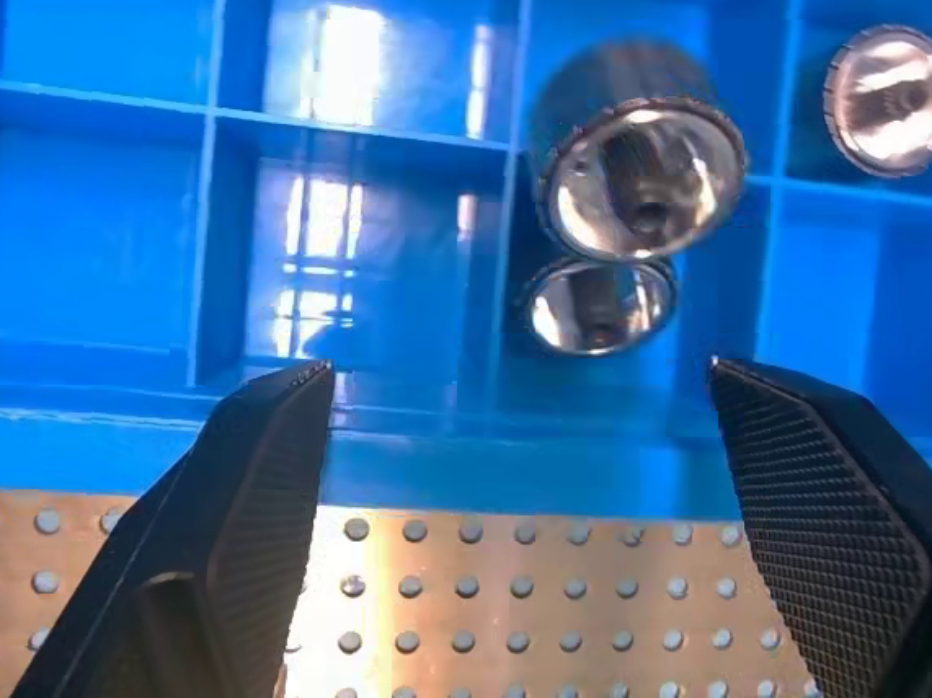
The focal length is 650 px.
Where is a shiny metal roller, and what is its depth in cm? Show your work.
Position in the image: (890, 90)
Edge pixels: (891, 26), (891, 176)
Span in pixels = 176 - 26 = 150 px
Physical span ≈ 3.3 cm
Depth = focal length × physical span / span in pixels = 650 × 3.3 / 150 = 14.3 cm
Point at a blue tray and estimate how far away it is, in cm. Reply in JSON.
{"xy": [230, 136], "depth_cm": 12.8}
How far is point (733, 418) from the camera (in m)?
0.10
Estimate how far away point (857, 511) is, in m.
0.07
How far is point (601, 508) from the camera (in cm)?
11.6
